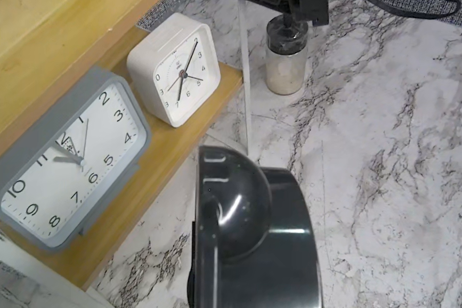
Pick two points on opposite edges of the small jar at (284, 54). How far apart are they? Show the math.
Actual span ≈ 6.2 cm
Endpoints: (266, 54), (306, 55)
Span in the image = √((306 − 266)² + (55 − 54)²) = 40 px
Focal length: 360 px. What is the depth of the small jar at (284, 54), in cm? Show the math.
Depth = focal length × actual span / span in the image = 360 × 6.2 / 40 = 55.8 cm
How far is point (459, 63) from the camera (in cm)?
59.0
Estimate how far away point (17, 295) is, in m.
0.469
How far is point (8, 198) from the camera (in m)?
0.278
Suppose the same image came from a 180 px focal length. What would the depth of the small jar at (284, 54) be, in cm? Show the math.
Depth = focal length × actual span / span in the image = 180 × 6.2 / 40 = 27.9 cm
